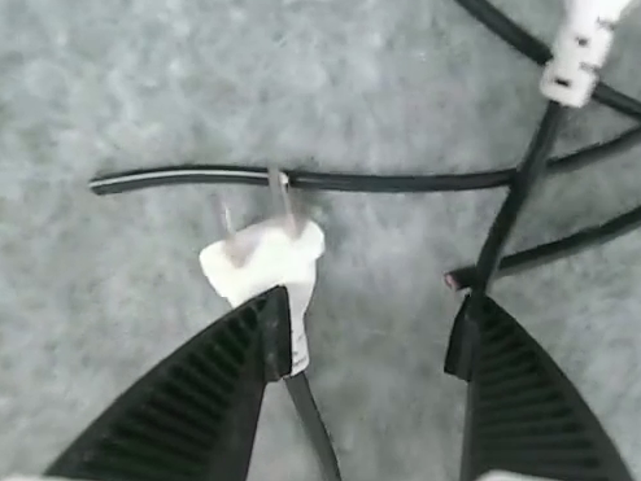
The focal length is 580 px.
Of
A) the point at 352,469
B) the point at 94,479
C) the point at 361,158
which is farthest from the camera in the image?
the point at 352,469

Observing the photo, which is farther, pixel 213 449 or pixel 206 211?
pixel 206 211

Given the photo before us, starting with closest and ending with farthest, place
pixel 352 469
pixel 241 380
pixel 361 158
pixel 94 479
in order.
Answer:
pixel 94 479, pixel 241 380, pixel 361 158, pixel 352 469

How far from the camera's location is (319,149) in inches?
4.86

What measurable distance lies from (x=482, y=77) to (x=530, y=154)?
0.071 ft

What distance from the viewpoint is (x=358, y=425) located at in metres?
0.160

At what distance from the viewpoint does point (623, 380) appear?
0.167m

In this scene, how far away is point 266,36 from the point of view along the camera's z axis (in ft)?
0.367

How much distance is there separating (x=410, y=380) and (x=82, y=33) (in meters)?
0.112

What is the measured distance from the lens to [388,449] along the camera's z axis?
0.166 meters

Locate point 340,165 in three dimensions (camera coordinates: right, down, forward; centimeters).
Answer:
(0.4, -1.6, 12.6)

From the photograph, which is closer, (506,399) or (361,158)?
(506,399)

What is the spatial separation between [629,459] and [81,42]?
0.625ft

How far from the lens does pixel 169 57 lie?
0.111 m

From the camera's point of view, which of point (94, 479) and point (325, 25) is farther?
point (325, 25)

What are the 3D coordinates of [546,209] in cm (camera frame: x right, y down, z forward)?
(5.4, -0.7, 13.8)

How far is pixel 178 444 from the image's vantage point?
0.089m

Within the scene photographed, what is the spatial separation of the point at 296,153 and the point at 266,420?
73mm

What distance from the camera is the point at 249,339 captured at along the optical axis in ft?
0.372

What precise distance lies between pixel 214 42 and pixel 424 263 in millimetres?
69

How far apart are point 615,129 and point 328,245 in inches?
2.80

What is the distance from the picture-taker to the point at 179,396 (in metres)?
0.097

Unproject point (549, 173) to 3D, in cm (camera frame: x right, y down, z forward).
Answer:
(5.3, -1.6, 13.3)
